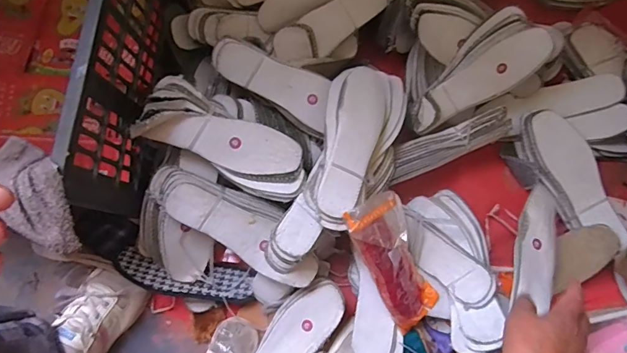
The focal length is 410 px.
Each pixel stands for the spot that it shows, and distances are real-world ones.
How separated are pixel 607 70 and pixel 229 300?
0.693 meters

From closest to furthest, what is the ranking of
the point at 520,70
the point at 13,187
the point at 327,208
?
the point at 13,187 < the point at 327,208 < the point at 520,70

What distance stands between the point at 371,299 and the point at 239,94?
36.9 centimetres

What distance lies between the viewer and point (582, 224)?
2.003 feet

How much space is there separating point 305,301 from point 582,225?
42.8 centimetres

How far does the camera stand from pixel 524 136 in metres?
0.650

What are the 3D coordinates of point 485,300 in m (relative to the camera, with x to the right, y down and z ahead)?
(0.227, 0.163, 0.544)

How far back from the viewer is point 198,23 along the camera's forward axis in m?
0.615

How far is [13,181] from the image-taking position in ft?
1.332

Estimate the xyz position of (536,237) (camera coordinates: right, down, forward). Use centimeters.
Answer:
(31.2, 8.4, 57.3)

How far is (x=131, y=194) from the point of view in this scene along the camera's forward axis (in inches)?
23.68

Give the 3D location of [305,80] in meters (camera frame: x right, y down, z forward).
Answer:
(-0.011, -0.141, 0.599)

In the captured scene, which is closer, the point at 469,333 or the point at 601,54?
the point at 469,333

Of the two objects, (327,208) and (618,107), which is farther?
(618,107)

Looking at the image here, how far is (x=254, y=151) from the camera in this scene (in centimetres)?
56.1

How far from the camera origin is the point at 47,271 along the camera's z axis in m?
0.682

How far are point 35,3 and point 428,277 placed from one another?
758 mm

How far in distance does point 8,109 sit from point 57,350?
1.250ft

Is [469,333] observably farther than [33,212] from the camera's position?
Yes

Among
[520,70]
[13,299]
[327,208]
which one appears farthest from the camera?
[13,299]

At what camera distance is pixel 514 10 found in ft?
1.961

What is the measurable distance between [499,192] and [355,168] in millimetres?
275

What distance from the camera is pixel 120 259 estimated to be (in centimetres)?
59.4
